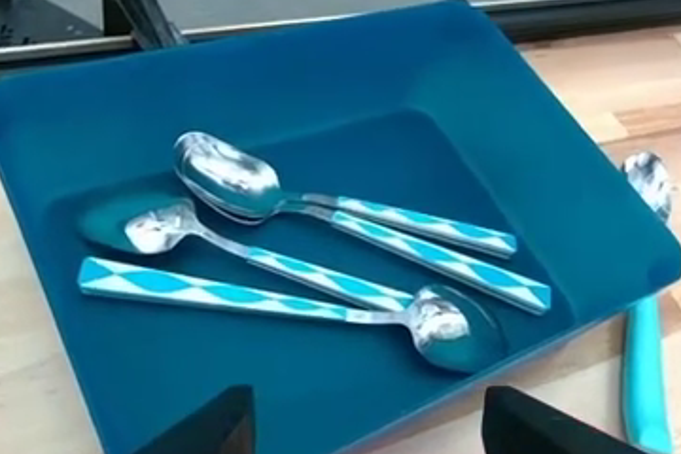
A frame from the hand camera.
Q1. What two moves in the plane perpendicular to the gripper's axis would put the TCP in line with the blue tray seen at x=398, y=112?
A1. right 3.9 centimeters, up 4.0 centimeters

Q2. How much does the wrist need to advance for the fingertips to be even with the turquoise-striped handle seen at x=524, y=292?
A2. 19.9 centimeters

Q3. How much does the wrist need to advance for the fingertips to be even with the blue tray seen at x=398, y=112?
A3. 29.0 centimeters

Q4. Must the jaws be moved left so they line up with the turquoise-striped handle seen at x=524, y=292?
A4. no

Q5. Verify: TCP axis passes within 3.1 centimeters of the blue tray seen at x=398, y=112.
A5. no

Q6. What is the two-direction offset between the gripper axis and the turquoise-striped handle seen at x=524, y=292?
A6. right 9.6 centimeters, down 4.4 centimeters

